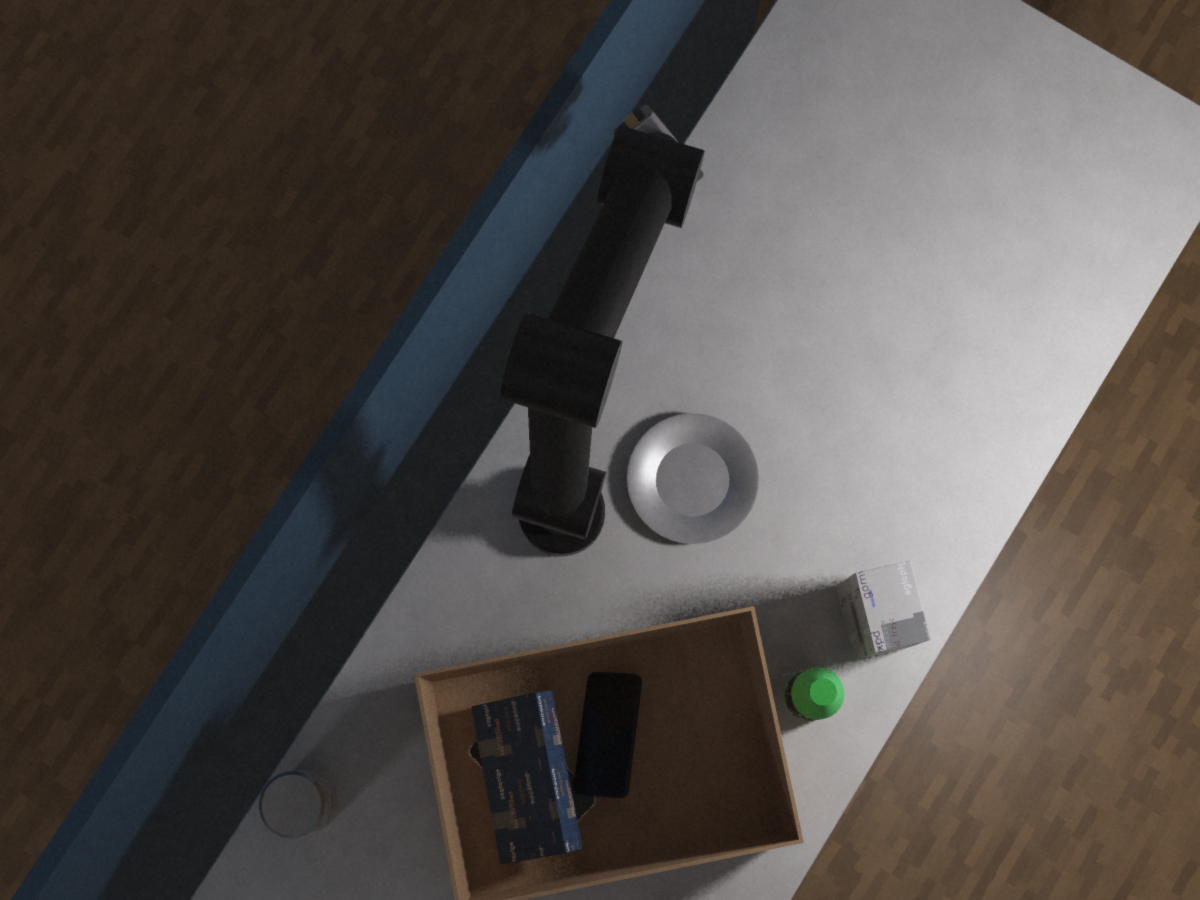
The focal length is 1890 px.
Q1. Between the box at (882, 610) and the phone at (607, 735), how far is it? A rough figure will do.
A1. 0.4 m.

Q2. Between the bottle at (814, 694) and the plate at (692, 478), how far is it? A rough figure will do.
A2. 0.3 m.

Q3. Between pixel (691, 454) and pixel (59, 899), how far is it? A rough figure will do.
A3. 0.9 m.

